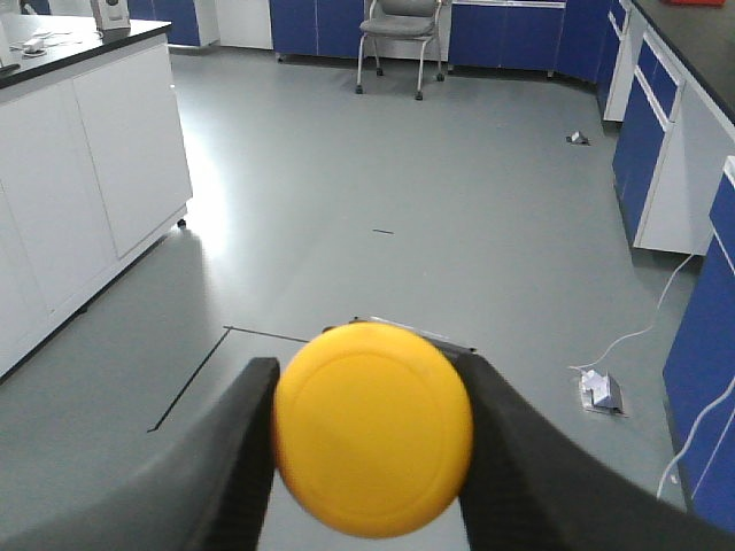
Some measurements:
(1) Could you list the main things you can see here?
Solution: I can see a smooth floor, white and blue cabinets, dark countertops, a wheeled chair, some cables, floor outlets, and a round orange object close to the camera.
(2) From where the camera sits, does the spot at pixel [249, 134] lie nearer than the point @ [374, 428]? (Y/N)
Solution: N
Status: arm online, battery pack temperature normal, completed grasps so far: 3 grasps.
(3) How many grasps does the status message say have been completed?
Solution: The status message says 3 grasps have been completed.
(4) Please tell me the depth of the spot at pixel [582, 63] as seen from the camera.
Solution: 4.06 m
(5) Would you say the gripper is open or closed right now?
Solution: Closed around something round
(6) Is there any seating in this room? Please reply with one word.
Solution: Yes
